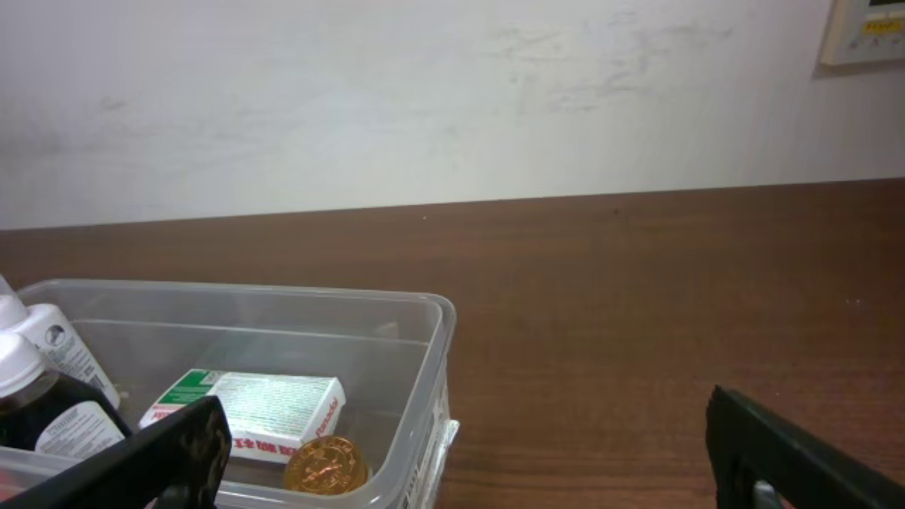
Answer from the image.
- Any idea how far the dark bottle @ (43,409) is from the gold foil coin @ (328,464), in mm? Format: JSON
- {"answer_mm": 167}
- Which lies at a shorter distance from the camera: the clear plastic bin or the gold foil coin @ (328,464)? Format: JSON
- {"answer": "gold foil coin"}
